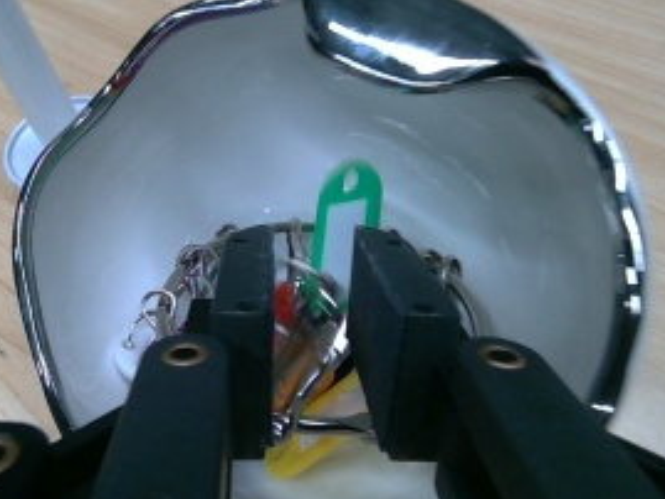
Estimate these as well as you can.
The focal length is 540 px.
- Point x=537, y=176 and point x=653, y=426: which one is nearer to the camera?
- point x=537, y=176
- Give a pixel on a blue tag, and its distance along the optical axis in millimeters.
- can't see any blue tag
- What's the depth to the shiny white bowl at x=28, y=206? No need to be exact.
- about 119 millimeters
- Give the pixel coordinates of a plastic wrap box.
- no plastic wrap box in this image
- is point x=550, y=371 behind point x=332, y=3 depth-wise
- no
